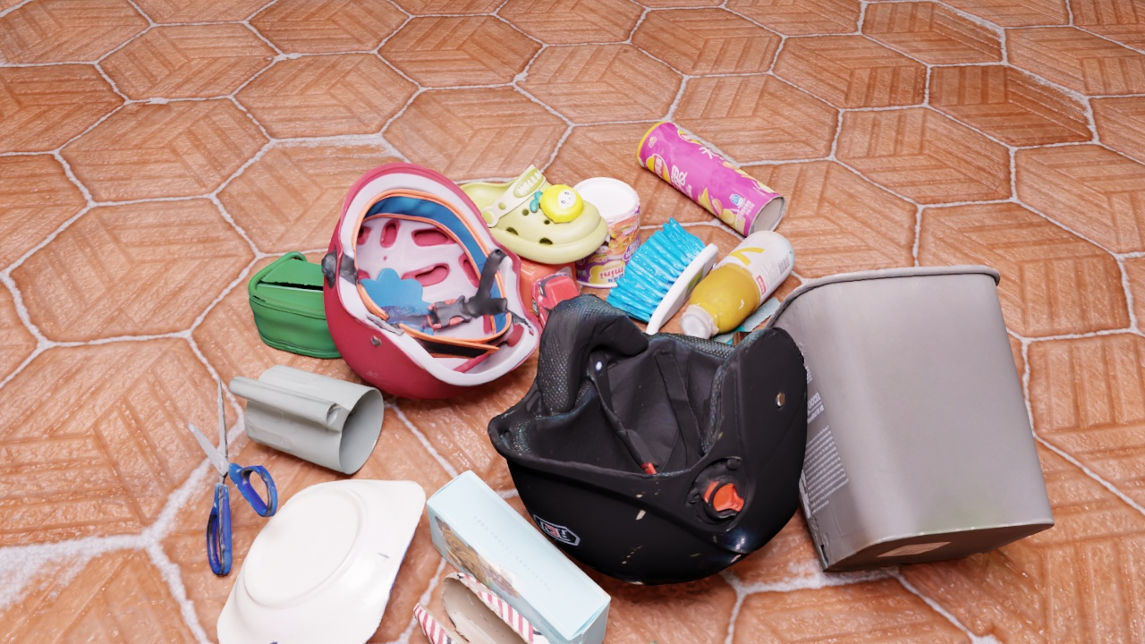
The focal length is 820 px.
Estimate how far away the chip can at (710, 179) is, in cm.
109.3
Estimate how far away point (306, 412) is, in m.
0.723
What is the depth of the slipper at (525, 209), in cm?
89.7
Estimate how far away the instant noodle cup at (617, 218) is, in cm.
98.9
